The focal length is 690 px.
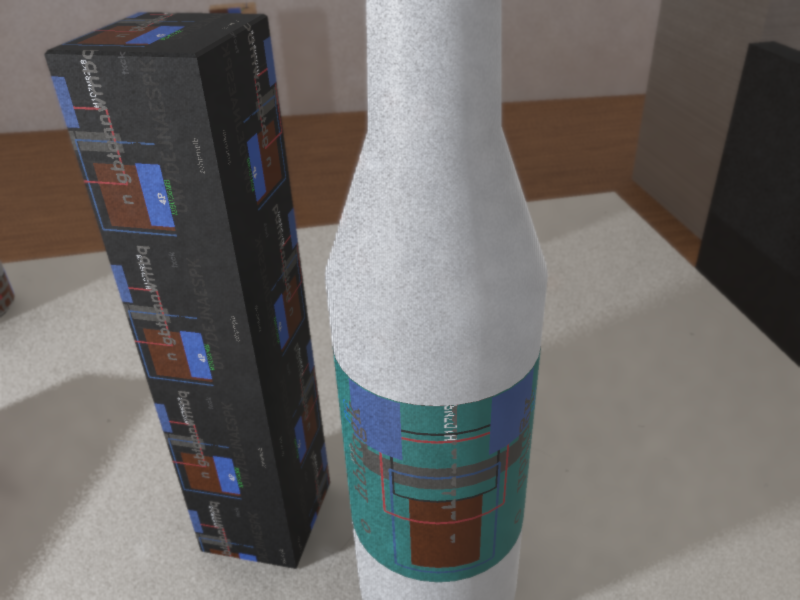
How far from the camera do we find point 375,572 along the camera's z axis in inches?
9.04

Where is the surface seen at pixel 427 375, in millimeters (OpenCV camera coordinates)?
(7, 19, 170)

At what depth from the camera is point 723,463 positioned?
12.02 inches

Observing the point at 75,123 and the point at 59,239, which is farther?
the point at 59,239

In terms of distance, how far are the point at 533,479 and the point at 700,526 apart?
6.8cm

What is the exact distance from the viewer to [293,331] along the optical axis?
0.784ft

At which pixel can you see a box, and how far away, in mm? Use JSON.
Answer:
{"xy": [206, 263], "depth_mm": 192}

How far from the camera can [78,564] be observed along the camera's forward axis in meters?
0.274

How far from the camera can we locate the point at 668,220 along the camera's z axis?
1816 mm

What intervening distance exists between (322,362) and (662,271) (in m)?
0.225

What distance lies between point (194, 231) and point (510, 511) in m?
0.126

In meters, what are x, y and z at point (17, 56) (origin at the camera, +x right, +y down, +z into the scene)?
(-1.342, -0.854, 2.415)

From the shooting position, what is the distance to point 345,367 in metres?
0.186

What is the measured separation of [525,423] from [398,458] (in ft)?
0.124

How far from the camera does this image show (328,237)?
1.608 ft

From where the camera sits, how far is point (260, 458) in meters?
0.235

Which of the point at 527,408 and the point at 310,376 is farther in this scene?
the point at 310,376

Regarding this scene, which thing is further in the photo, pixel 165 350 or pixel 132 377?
pixel 132 377
